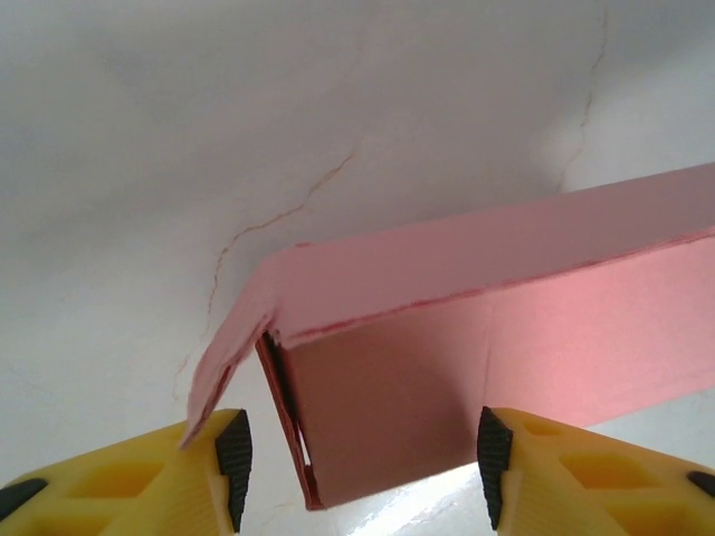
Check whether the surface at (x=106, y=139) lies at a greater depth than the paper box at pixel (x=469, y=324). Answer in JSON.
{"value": true}

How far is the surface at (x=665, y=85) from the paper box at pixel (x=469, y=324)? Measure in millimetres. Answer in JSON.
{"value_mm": 218}

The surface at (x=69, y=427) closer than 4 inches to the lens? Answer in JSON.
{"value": false}

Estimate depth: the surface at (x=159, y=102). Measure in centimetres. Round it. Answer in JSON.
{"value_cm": 18}

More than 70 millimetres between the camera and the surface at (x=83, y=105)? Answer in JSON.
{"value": true}

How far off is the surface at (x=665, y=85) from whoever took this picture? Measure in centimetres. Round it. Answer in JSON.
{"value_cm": 22}

